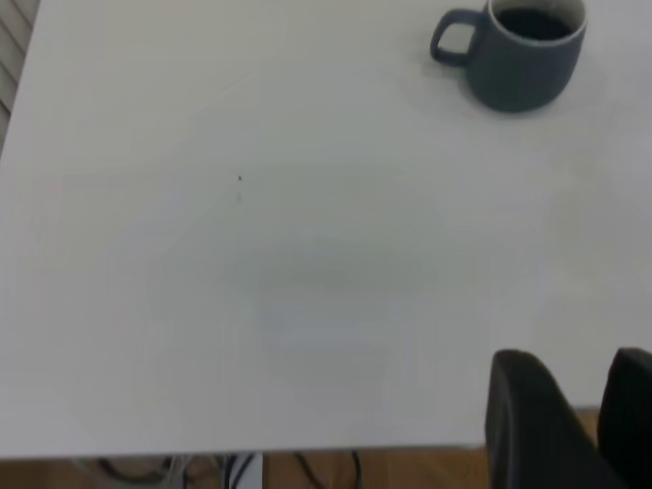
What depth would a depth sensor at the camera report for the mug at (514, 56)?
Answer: Approx. 51.4 centimeters
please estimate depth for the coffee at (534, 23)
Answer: Approx. 56.8 centimeters
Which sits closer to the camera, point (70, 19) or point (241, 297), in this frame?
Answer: Point (241, 297)
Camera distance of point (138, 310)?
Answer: Approx. 50.8 centimeters
